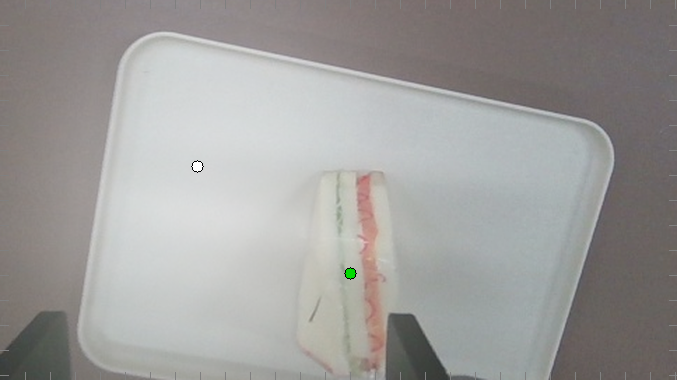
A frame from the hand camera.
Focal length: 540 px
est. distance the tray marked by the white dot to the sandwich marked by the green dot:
5.4in.
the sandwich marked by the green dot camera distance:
14.1in.
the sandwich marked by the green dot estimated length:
5.7in.
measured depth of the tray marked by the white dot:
16.1in.
